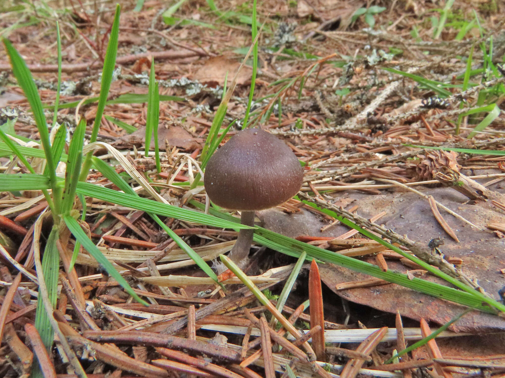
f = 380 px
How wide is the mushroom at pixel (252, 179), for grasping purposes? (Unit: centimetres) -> 1.9
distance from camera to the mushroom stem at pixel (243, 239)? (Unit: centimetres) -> 8.2
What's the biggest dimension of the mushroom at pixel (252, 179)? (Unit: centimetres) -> 2.6
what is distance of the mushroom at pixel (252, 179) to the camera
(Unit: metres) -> 0.074
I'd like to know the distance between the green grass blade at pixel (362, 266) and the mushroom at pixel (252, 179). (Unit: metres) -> 0.027
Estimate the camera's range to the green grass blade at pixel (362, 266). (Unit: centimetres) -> 7.1
